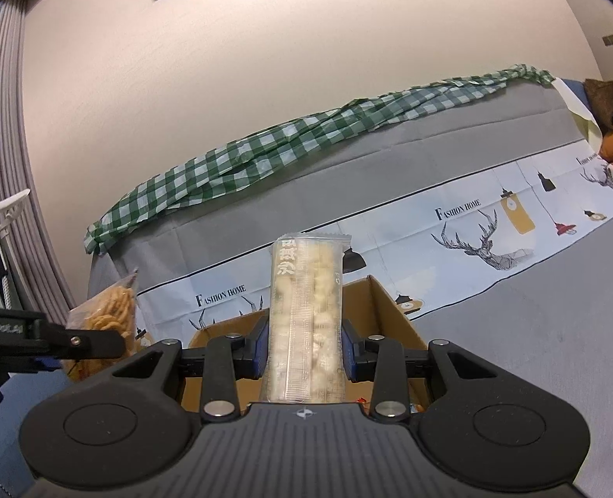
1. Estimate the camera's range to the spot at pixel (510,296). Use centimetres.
About 42 cm.
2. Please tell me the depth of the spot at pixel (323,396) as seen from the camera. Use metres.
About 0.11 m.
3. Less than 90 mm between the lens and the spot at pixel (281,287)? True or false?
False.
